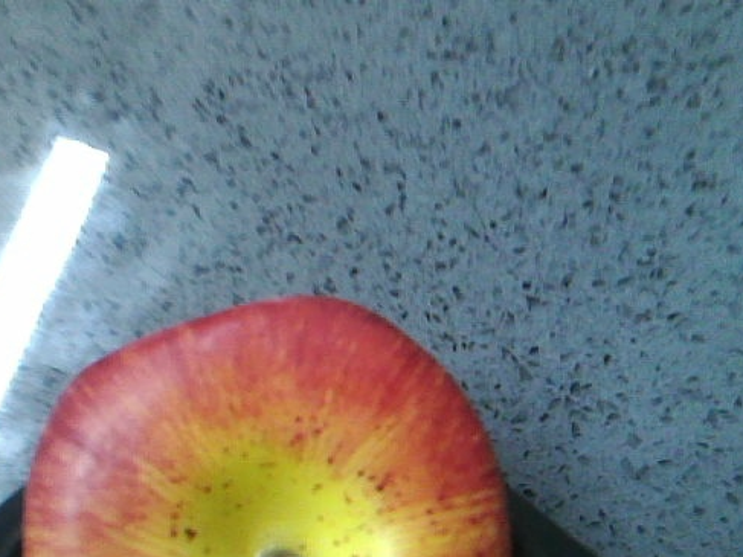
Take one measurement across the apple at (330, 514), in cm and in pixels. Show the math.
True size ~ 6.2 cm
Edges: (25, 514), (505, 514)
Apparent size = 505 - 25 = 480 px
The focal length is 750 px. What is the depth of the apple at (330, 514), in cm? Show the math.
Depth = focal length * true size / apparent size = 750 * 6.2 / 480 = 9.7 cm
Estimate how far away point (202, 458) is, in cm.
9.4
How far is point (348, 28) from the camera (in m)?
0.189
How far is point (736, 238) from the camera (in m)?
0.171
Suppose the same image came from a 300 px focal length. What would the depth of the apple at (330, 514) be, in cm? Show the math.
Depth = focal length * true size / apparent size = 300 * 6.2 / 480 = 3.9 cm
